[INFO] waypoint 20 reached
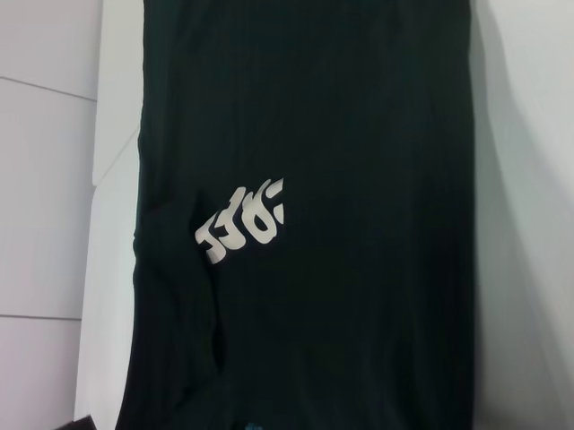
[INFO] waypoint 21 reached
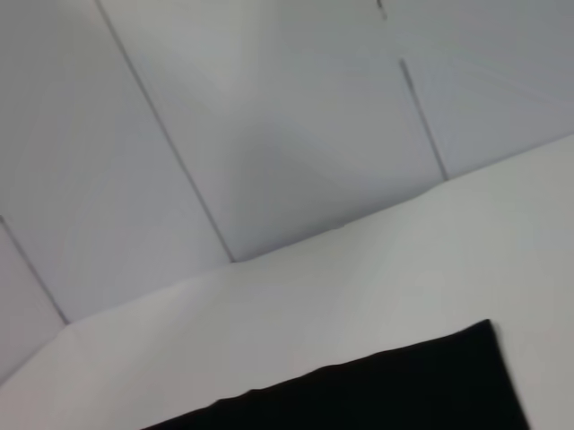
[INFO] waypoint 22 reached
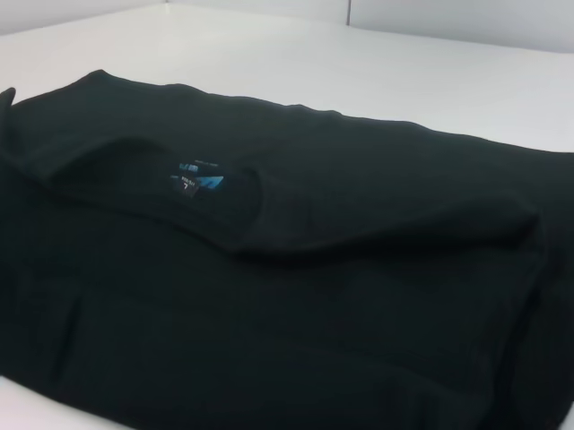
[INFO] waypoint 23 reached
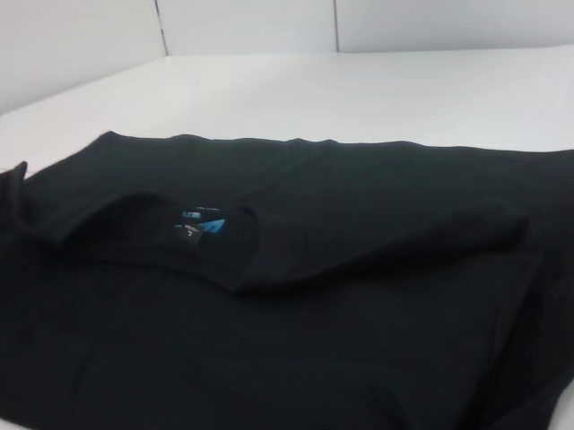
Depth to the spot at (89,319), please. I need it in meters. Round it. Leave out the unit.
0.32

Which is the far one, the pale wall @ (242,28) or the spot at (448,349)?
pale wall @ (242,28)

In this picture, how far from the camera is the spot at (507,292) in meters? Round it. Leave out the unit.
0.30

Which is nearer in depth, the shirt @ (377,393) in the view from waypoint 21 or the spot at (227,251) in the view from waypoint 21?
shirt @ (377,393) in the view from waypoint 21

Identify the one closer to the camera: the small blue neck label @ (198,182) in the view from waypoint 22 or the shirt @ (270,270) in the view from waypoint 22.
shirt

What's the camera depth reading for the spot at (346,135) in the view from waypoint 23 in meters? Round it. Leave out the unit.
0.58

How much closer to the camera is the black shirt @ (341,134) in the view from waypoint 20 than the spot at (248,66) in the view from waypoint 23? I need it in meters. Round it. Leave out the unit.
0.66

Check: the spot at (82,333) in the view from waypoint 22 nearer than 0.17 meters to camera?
no

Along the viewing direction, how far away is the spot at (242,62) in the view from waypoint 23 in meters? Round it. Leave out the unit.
1.02

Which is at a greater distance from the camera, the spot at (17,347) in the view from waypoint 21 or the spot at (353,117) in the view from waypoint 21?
spot at (17,347) in the view from waypoint 21

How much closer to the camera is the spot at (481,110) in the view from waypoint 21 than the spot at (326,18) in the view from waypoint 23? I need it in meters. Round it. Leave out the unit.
0.19

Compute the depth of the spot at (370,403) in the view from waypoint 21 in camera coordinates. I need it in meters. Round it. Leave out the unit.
0.43

